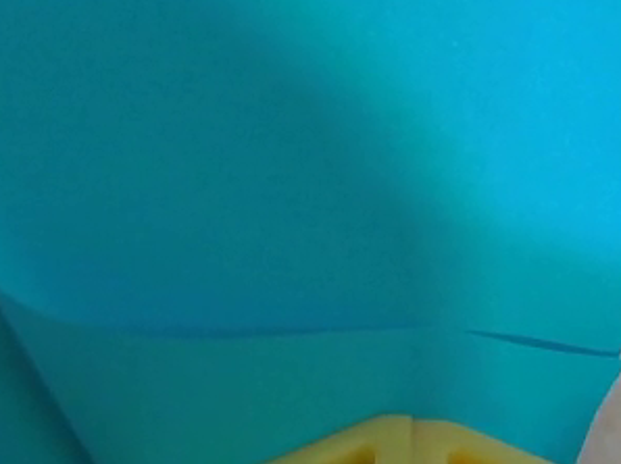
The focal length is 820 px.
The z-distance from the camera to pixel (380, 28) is 3.0 in.
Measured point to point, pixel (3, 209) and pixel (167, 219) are 0.5 in apart.
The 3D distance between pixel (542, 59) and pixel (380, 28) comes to 1.0 in.
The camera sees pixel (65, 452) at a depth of 2.8 in.
